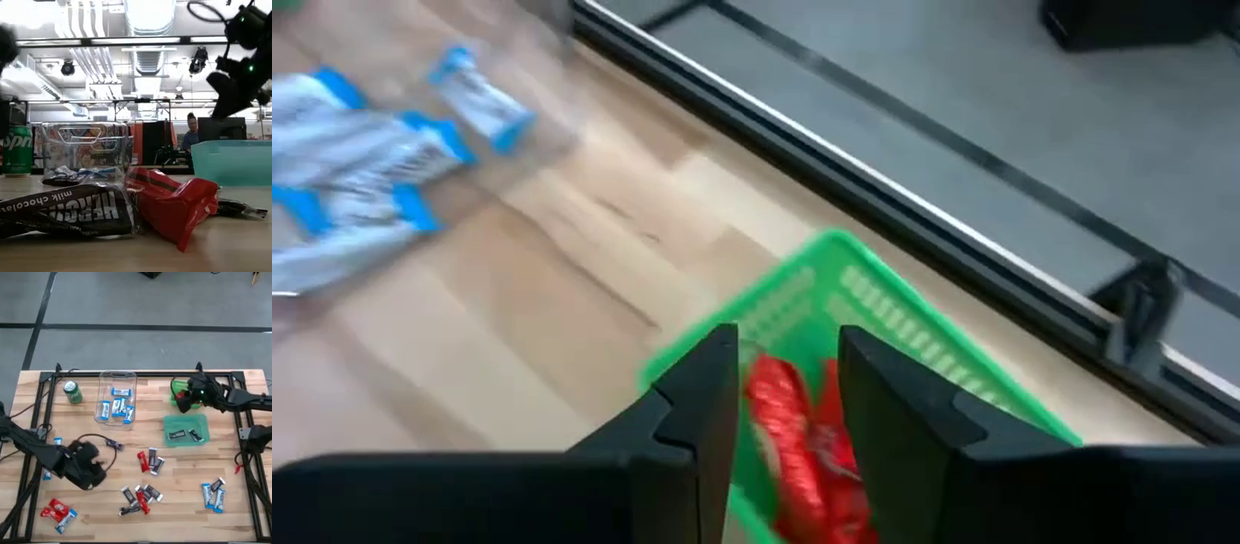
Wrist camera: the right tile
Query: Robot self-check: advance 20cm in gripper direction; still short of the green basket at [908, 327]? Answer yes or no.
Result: No.
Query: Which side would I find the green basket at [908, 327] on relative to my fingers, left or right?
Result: Right.
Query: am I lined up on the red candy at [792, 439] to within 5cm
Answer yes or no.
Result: No.
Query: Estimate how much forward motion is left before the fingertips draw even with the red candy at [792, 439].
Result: 58mm.
